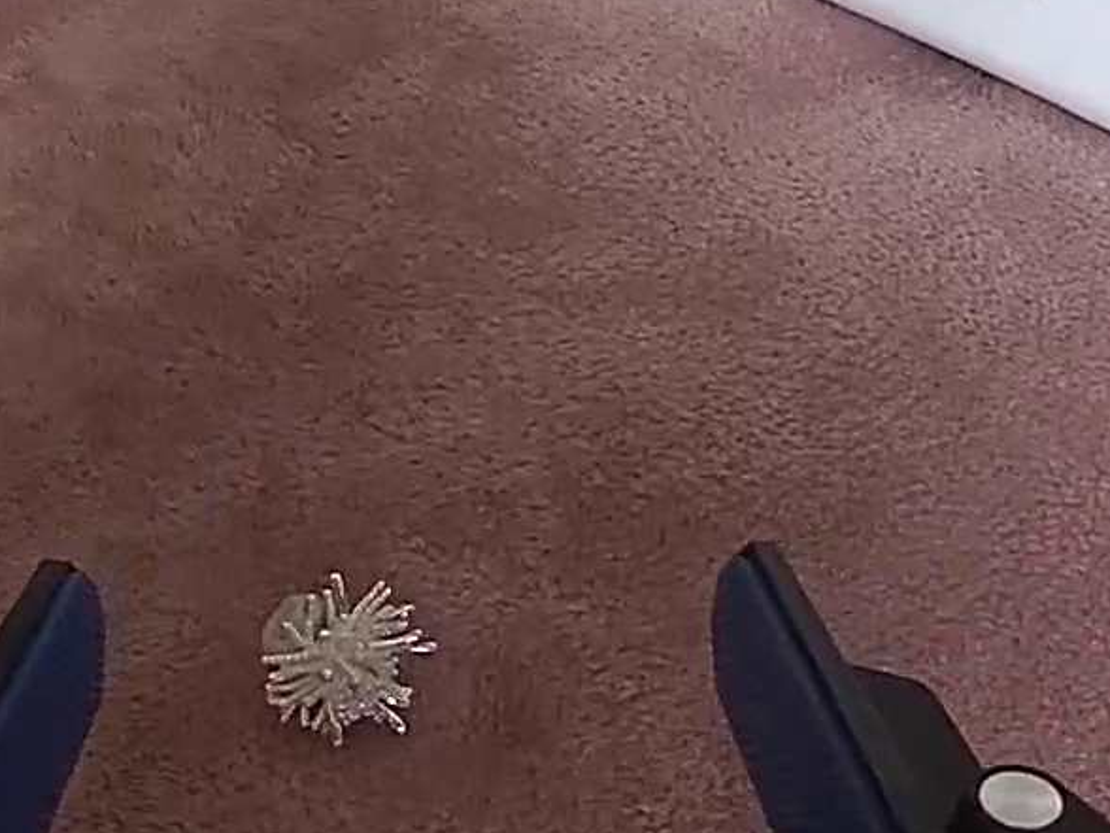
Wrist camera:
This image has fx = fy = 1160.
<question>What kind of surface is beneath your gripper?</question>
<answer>A reddish-brown carpet</answer>
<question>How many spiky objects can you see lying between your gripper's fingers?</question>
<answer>There is one spiky object between my fingers.</answer>
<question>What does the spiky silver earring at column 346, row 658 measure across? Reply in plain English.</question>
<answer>About 19 mm.</answer>
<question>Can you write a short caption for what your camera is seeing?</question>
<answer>A small, shiny, spiky ornament lies between the open dark fingers of a gripper.</answer>
